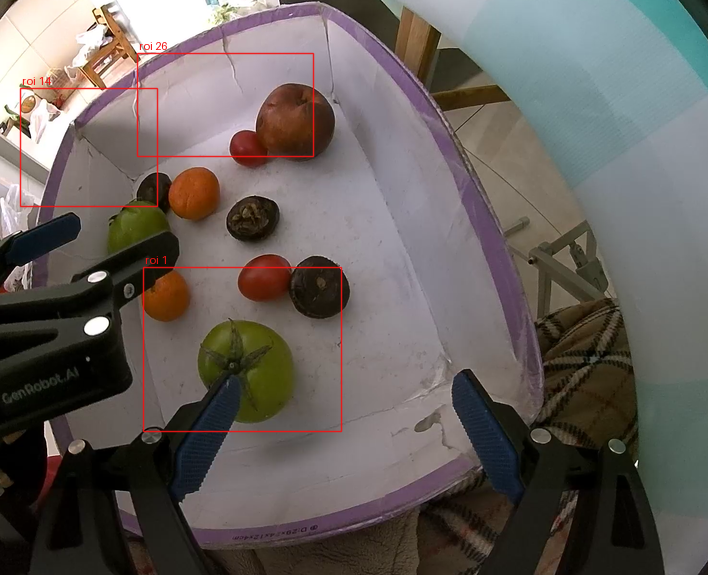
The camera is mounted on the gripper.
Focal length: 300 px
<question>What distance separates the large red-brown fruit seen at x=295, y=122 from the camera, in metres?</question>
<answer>0.186</answer>
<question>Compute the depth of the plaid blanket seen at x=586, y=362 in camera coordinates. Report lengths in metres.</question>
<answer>0.147</answer>
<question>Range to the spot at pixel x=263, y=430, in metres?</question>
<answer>0.194</answer>
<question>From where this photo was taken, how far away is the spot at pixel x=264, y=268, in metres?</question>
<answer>0.190</answer>
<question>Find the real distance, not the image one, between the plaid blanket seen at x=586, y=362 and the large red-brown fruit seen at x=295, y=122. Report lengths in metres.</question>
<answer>0.260</answer>
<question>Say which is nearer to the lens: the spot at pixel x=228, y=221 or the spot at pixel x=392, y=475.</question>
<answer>spot at pixel x=392, y=475</answer>
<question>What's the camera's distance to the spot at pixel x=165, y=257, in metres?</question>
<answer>0.100</answer>
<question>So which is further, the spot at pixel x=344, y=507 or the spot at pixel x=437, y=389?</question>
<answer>spot at pixel x=437, y=389</answer>
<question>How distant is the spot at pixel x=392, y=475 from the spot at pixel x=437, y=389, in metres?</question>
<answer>0.098</answer>
